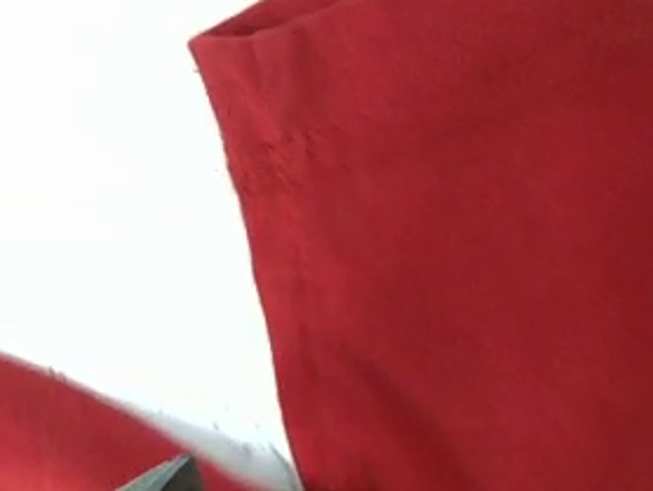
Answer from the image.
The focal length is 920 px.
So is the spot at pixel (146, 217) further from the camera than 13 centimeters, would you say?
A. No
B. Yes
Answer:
B.
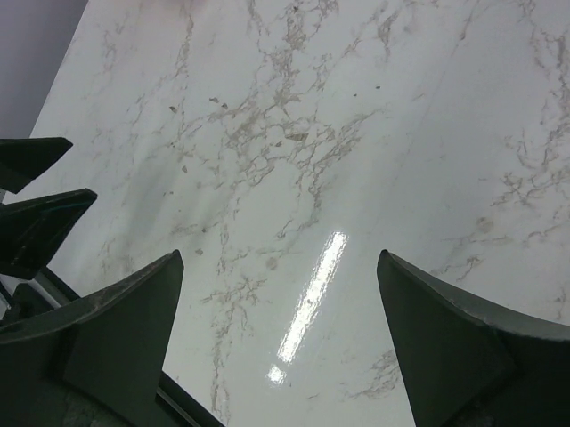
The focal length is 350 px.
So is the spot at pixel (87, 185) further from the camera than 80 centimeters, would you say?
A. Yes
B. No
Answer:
B.
